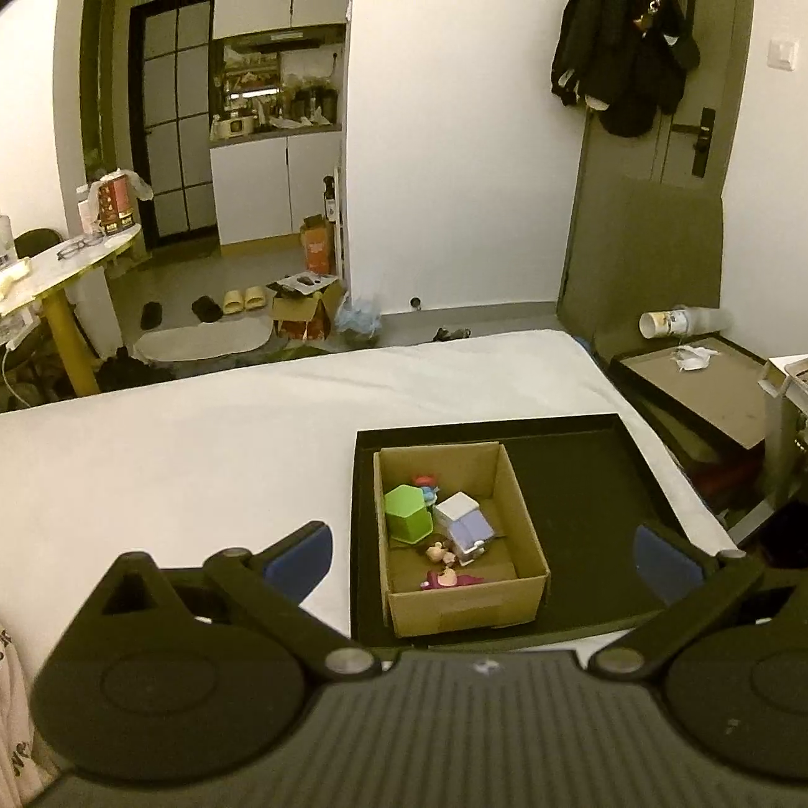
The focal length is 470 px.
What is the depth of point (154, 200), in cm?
238.1
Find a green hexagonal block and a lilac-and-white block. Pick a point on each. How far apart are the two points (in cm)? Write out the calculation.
Green hexagonal block: pixel (407, 510), depth ~ 52.3 cm
Lilac-and-white block: pixel (466, 526), depth ~ 52.7 cm
Difference across the image ~ 7.0 cm
Depth difference = 52.7 - 52.3 = 0.4 cm
Straight-line distance = sqrt(difference across the image**2 + depth difference**2) = sqrt(7.0**2 + 0.4**2) = 7.0 cm
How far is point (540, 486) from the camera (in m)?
0.65
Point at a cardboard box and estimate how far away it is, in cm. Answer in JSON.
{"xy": [528, 585], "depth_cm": 42.2}
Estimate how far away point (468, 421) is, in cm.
76.4
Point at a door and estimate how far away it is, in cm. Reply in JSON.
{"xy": [647, 162], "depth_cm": 125.3}
